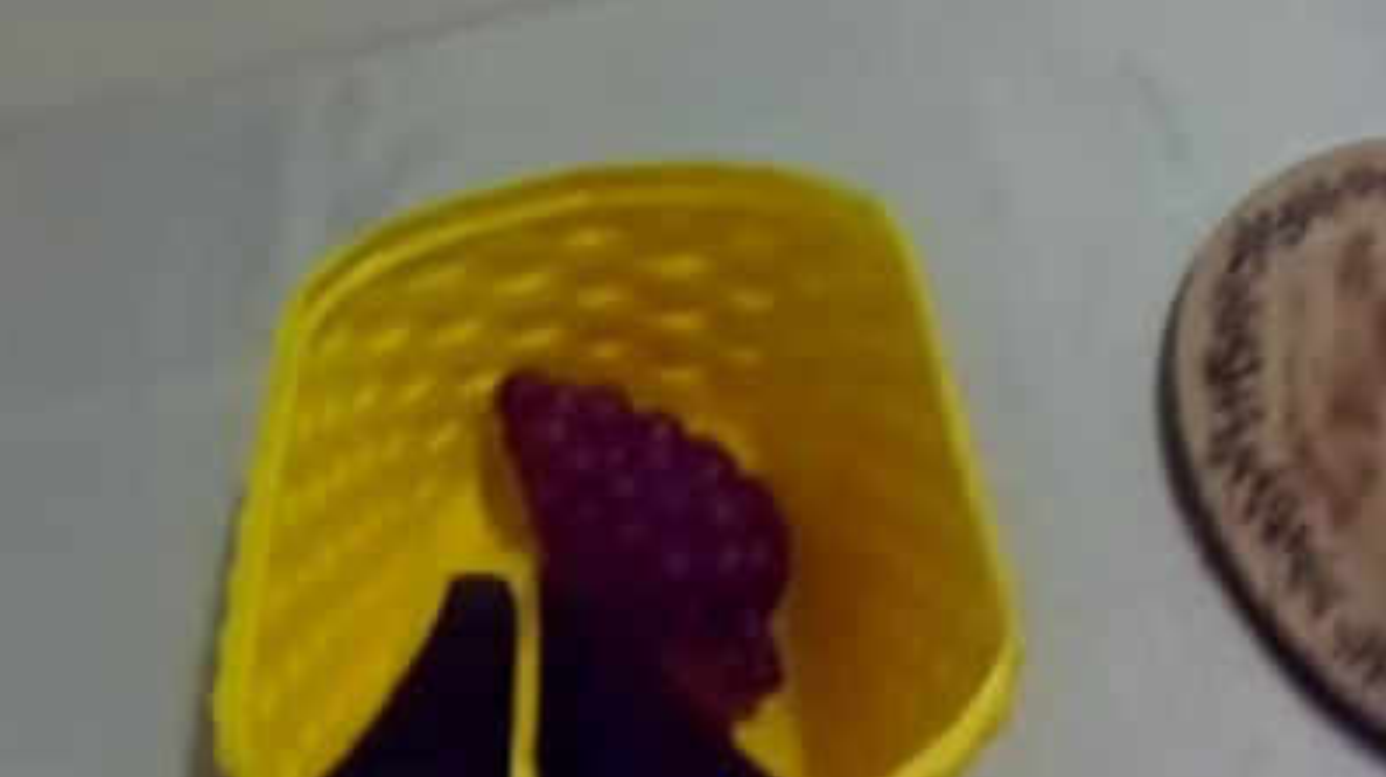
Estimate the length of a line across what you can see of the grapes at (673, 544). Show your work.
Real size ≈ 11.8 cm
Endpoints: (494, 397), (772, 626)
Apparent size = sqrt((772 - 494)^2 + (626 - 397)^2) = 360 px
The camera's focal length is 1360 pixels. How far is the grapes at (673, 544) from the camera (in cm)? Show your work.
Depth = focal length * real size / apparent size = 1360 * 11.8 / 360 = 44.6 cm
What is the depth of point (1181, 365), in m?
0.454
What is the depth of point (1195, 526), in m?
0.419
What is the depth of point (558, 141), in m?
0.637
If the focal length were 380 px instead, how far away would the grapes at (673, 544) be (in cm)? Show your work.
Depth = focal length * real size / apparent size = 380 * 11.8 / 360 = 12.5 cm
